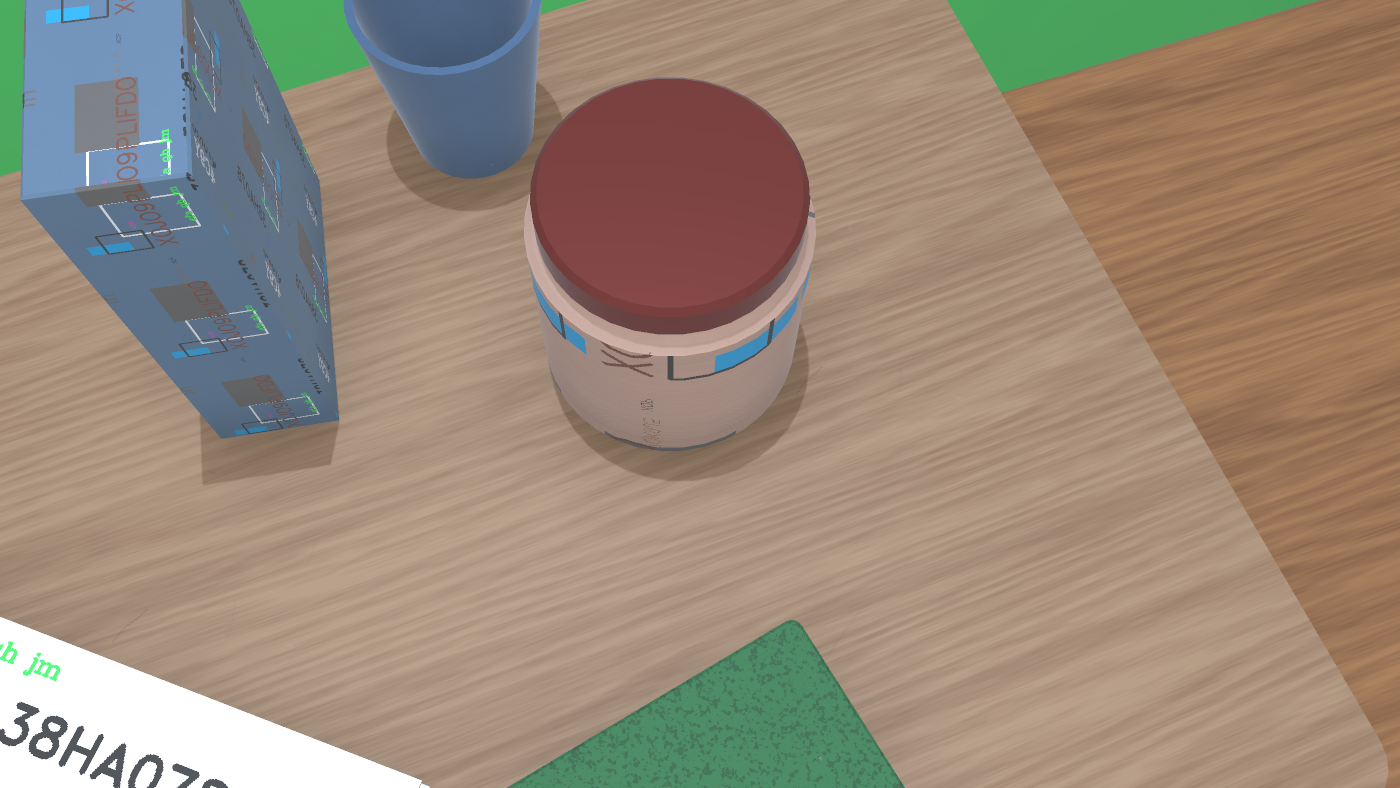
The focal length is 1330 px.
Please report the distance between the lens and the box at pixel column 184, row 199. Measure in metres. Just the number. 0.328
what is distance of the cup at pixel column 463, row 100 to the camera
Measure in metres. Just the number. 0.446
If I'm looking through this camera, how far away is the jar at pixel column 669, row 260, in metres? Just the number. 0.374
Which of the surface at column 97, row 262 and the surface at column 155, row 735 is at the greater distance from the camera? surface at column 155, row 735
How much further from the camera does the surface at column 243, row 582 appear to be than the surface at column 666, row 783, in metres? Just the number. 0.059
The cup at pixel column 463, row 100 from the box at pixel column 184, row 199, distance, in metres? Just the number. 0.137
